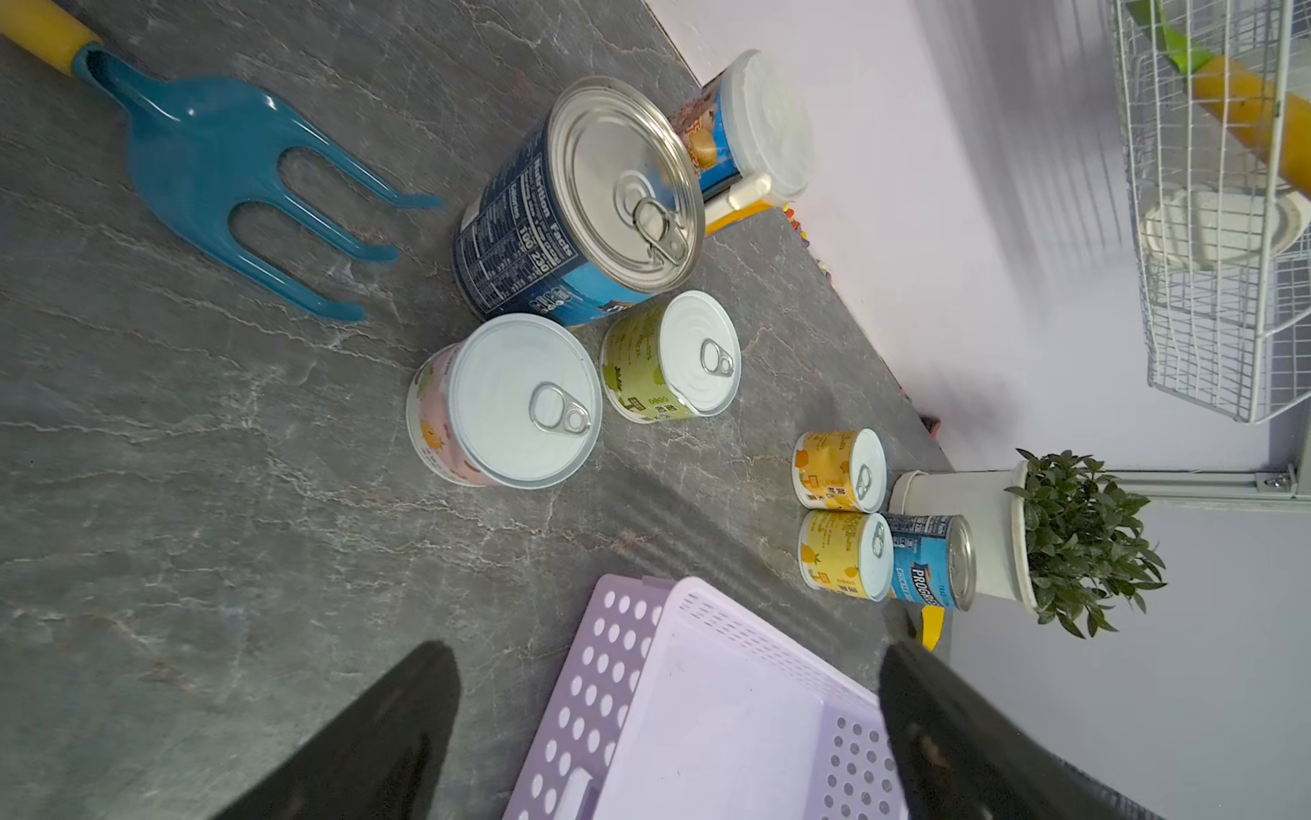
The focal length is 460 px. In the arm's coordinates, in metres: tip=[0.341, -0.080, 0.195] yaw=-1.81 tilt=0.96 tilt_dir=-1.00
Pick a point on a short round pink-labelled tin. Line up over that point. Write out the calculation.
Short round pink-labelled tin: at (502, 408)
Spot straight below the gripper: (400, 564)
Offset right in the picture ≈ 0.018 m
Offset up in the picture ≈ 0.066 m
Picture right, in the arm's axes = (cos(yaw), sin(yaw)) = (cos(-1.81), sin(-1.81)) = (-0.237, -0.972)
Picture up, in the arm's axes = (-sin(yaw), cos(yaw)) = (0.972, -0.237)
Move = offset right × picture right + offset up × picture up = 0.018 × (-0.237, -0.972) + 0.066 × (0.972, -0.237) = (0.060, -0.033) m
New position = tip + move = (0.341, -0.080) + (0.060, -0.033) = (0.401, -0.113) m
Distance to move = √(0.060² + (-0.033)²) = 0.068 m
Lined up already (within 0.02 m)? 0.068 ≥ 0.02, so no
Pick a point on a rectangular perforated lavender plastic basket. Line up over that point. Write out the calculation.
Rectangular perforated lavender plastic basket: at (698, 719)
Spot straight below the gripper: (400, 564)
Offset right in the picture ≈ 0.210 m
Offset up in the picture ≈ -0.126 m
Picture right, in the arm's axes = (cos(yaw), sin(yaw)) = (cos(-1.81), sin(-1.81)) = (-0.237, -0.972)
Picture up, in the arm's axes = (-sin(yaw), cos(yaw)) = (0.972, -0.237)
Move = offset right × picture right + offset up × picture up = 0.210 × (-0.237, -0.972) + (-0.126) × (0.972, -0.237) = (-0.172, -0.174) m
New position = tip + move = (0.341, -0.080) + (-0.172, -0.174) = (0.169, -0.254) m
Distance to move = √((-0.172)² + (-0.174)²) = 0.245 m
Lined up already (within 0.02 m)? 0.245 ≥ 0.02, so no
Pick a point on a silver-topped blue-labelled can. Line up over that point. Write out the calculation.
Silver-topped blue-labelled can: at (580, 234)
Spot straight below the gripper: (400, 564)
Offset right in the picture ≈ 0.022 m
Offset up in the picture ≈ 0.124 m
Picture right, in the arm's axes = (cos(yaw), sin(yaw)) = (cos(-1.81), sin(-1.81)) = (-0.237, -0.972)
Picture up, in the arm's axes = (-sin(yaw), cos(yaw)) = (0.972, -0.237)
Move = offset right × picture right + offset up × picture up = 0.022 × (-0.237, -0.972) + 0.124 × (0.972, -0.237) = (0.115, -0.051) m
New position = tip + move = (0.341, -0.080) + (0.115, -0.051) = (0.456, -0.131) m
Distance to move = √(0.115² + (-0.051)²) = 0.126 m
Lined up already (within 0.02 m)? 0.126 ≥ 0.02, so no
